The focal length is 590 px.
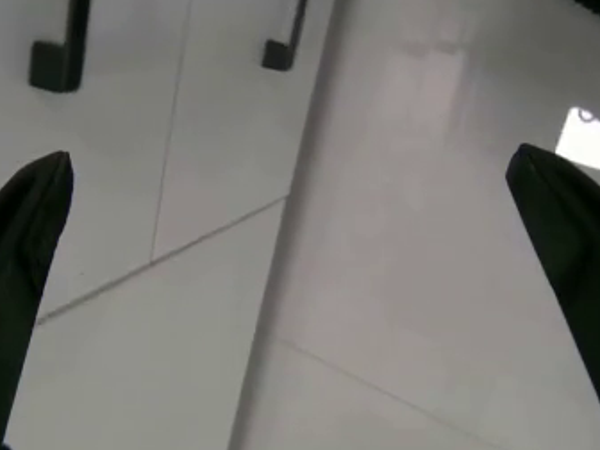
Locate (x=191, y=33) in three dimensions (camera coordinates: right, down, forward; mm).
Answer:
(-55, -96, 285)

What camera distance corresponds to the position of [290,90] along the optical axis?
396 mm

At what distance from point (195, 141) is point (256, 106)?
62mm

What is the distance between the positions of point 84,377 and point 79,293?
0.057 metres

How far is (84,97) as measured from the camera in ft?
0.779

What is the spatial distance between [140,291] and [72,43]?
0.152 m

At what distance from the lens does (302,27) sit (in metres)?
0.375

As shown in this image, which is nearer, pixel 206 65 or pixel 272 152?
pixel 206 65

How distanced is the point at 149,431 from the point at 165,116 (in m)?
0.228

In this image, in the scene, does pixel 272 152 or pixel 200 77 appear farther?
pixel 272 152

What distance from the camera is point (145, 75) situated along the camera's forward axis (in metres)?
0.266

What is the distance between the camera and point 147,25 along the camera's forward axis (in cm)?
25.6

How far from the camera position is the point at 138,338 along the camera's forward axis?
34.0 centimetres

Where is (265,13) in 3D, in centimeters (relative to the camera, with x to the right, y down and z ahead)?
(-2.1, -12.4, 33.7)

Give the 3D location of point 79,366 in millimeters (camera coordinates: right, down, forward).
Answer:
(-117, 75, 300)

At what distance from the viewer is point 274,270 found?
50.6 cm

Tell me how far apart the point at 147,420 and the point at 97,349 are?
0.352 ft

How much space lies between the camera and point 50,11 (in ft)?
0.682

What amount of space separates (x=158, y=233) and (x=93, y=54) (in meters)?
0.114

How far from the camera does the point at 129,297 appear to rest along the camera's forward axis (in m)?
0.317
